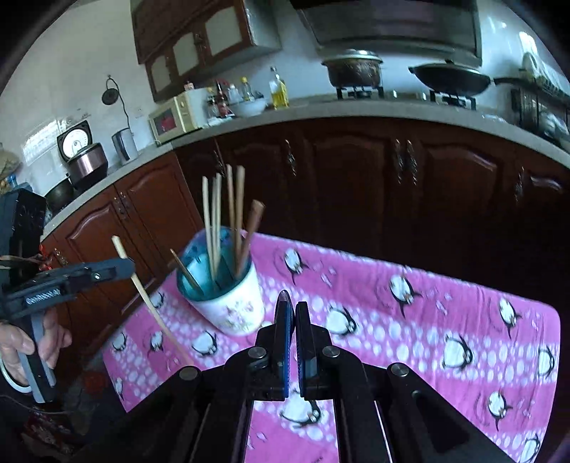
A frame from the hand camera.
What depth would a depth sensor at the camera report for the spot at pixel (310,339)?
Roughly 0.089 m

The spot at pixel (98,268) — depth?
Roughly 0.141 m

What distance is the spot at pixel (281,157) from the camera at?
Roughly 0.808 m

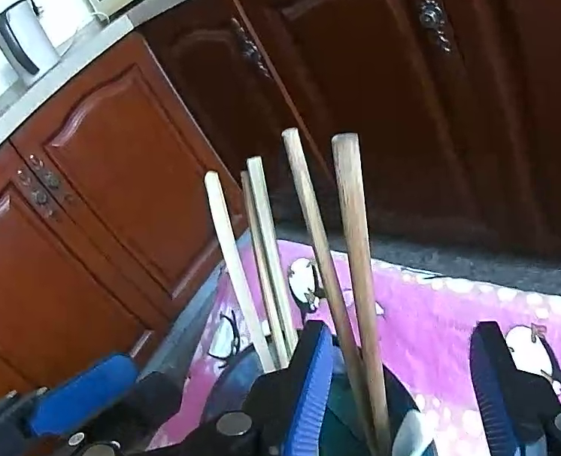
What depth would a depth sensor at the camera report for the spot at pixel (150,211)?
Roughly 1.196 m

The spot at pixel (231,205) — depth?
Roughly 1.375 m

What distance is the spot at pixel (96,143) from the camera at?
Roughly 1.062 m

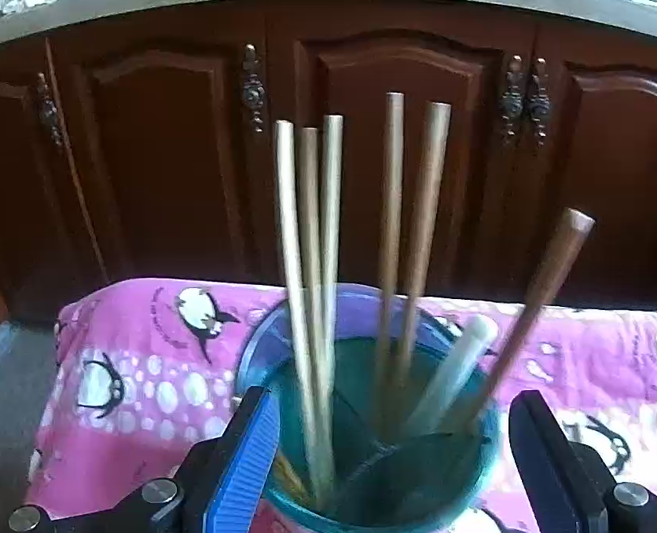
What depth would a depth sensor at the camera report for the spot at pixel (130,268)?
Roughly 0.967 m

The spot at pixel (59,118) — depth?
Roughly 0.767 m

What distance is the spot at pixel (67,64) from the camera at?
Roughly 0.706 m

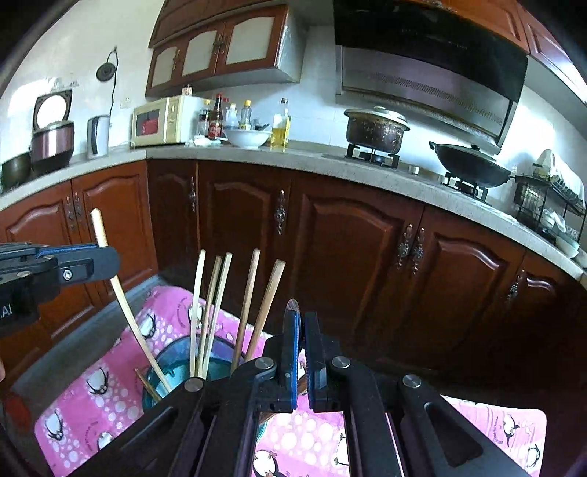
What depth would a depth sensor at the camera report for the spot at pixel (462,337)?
Roughly 0.631 m

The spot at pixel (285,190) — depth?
Roughly 0.684 m

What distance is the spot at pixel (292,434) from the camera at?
Roughly 0.236 m

